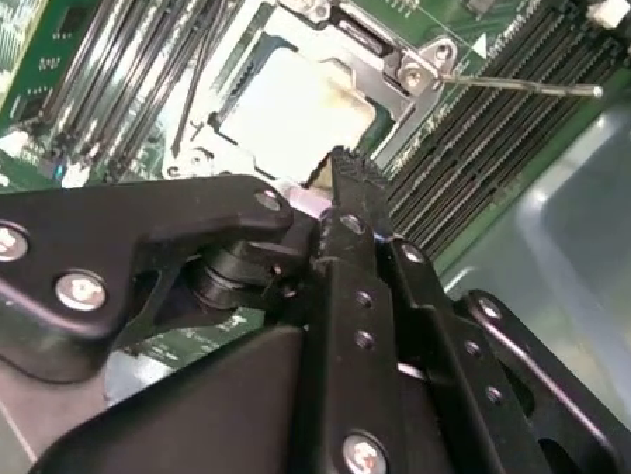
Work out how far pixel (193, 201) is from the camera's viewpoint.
9.9 centimeters
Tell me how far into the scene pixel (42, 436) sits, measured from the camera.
6.2 centimeters
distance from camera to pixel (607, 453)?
9.2 centimeters
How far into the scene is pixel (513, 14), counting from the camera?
18.5 centimeters
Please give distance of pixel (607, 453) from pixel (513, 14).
14.5 centimeters
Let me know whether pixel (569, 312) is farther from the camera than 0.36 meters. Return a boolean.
false
